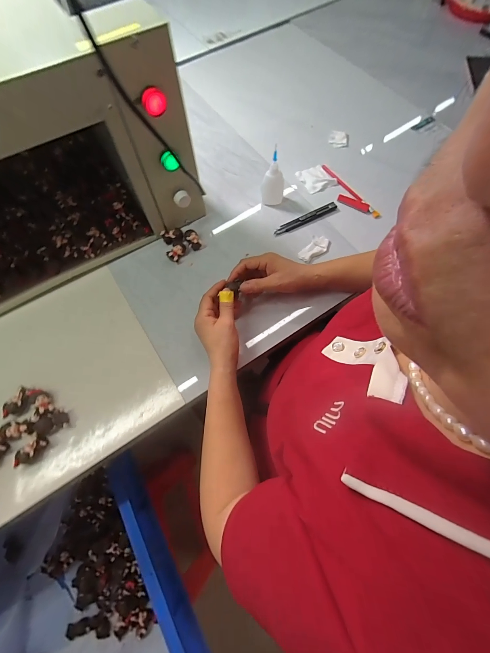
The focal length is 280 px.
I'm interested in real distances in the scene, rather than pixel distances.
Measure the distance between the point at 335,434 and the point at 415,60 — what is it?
46.25 inches

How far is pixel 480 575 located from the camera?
0.119 meters

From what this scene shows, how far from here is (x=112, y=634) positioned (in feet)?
1.753

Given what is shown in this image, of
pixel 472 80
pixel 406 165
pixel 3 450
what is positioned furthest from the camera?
pixel 472 80

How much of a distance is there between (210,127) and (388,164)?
1.414 feet

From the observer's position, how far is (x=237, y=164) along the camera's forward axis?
0.616 metres

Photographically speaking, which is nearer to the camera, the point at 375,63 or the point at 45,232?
the point at 45,232

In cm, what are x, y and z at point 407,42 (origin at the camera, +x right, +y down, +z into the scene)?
(51.8, -90.9, 89.6)

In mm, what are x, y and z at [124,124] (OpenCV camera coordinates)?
(-153, -258, 358)

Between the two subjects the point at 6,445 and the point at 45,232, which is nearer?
the point at 6,445

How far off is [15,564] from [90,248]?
2.171ft

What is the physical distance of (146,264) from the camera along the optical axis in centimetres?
52.1

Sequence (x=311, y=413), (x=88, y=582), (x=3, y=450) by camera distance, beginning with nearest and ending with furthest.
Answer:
(x=311, y=413), (x=3, y=450), (x=88, y=582)

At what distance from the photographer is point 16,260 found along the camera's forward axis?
1.600 ft

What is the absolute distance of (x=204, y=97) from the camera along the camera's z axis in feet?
2.328

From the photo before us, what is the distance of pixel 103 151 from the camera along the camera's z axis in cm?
54.9

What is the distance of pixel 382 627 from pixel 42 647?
2.525 feet

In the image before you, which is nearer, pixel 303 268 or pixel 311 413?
pixel 311 413

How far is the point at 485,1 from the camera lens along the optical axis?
0.832 m

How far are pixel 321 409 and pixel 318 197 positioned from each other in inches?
18.93

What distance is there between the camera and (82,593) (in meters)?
0.539

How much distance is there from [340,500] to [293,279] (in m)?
0.320

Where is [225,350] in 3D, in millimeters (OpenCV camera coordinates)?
(-28, 33, 394)
